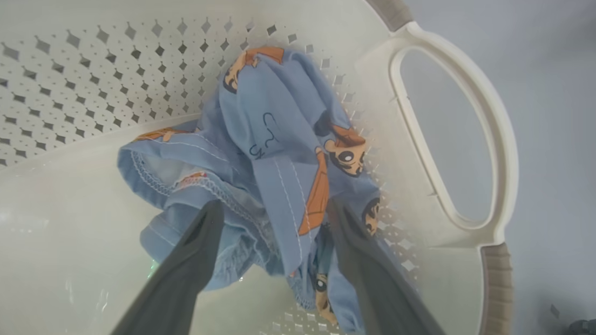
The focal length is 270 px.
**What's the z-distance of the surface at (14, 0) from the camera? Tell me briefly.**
Roughly 9.1cm from the viewpoint.

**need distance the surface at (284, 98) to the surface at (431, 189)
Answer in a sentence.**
My estimate is 9.0cm.

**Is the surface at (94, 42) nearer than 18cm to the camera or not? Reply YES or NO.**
YES.

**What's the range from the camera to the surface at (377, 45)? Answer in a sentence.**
The depth is 13.5cm.

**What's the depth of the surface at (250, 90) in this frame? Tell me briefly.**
12.2cm from the camera.

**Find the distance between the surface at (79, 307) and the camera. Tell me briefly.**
Close to 18.5cm.

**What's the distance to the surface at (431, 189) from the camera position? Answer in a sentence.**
That's 14.5cm.

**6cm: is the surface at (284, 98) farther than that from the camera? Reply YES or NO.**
YES.

